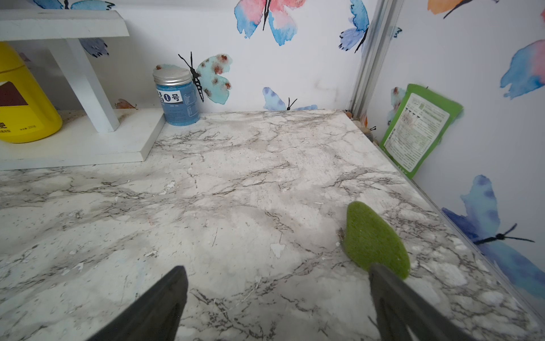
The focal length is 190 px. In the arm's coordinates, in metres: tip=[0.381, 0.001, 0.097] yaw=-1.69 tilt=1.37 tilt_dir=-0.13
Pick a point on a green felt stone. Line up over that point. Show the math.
Green felt stone: pixel (373, 244)
Going straight down, the gripper lands at: (268, 334)
Error right in the image ~ 0.096 m
Error up in the image ~ 0.058 m
Image right, in the arm's axes = (cos(yaw), sin(yaw)) = (cos(-1.69), sin(-1.69)) = (-0.119, -0.993)
Image up, in the arm's axes = (-sin(yaw), cos(yaw)) = (0.993, -0.119)
Move = error right * image right + error up * image up = 0.096 * (-0.119, -0.993) + 0.058 * (0.993, -0.119) = (0.046, -0.102) m
New position = tip + move = (0.381, 0.001) + (0.046, -0.102) = (0.427, -0.101) m
Length of the move = sqrt(0.046**2 + (-0.102)**2) = 0.112 m
Lined up to begin with (within 0.02 m)? 0.112 >= 0.02, so no
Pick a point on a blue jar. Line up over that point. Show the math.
Blue jar: pixel (174, 87)
Going straight down, the gripper lands at: (268, 334)
Error right in the image ~ -0.174 m
Error up in the image ~ 0.296 m
Image right, in the arm's axes = (cos(yaw), sin(yaw)) = (cos(-1.69), sin(-1.69)) = (-0.119, -0.993)
Image up, in the arm's axes = (-sin(yaw), cos(yaw)) = (0.993, -0.119)
Move = error right * image right + error up * image up = -0.174 * (-0.119, -0.993) + 0.296 * (0.993, -0.119) = (0.315, 0.138) m
New position = tip + move = (0.381, 0.001) + (0.315, 0.138) = (0.696, 0.139) m
Length of the move = sqrt(0.315**2 + 0.138**2) = 0.344 m
Lined up to begin with (within 0.02 m)? 0.344 >= 0.02, so no
